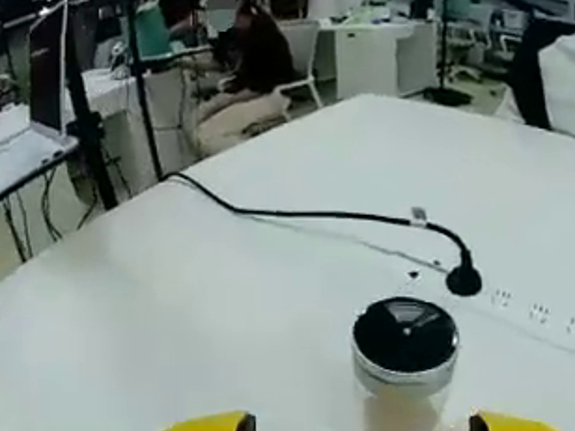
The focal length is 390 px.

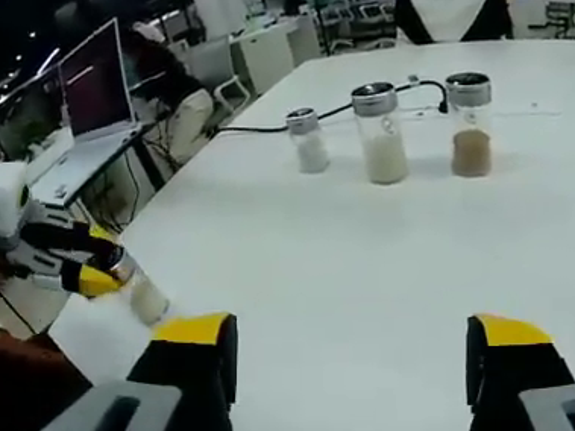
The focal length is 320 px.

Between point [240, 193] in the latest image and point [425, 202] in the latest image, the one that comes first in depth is point [425, 202] in the latest image.
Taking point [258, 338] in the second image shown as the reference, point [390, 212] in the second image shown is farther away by 7.0 cm.
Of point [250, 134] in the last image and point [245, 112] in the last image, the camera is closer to point [250, 134] in the last image.
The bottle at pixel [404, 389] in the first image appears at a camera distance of 16.6 cm.
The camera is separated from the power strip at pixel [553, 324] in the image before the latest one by 30.0 cm.
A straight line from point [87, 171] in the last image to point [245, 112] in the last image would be 46.0 cm long.
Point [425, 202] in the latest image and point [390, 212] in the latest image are 4.4 cm apart.
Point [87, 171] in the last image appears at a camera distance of 55.1 cm.
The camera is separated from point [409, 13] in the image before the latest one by 485.3 cm.
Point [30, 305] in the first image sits 44.4 cm from the camera.
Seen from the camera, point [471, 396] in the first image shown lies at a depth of 26.0 cm.
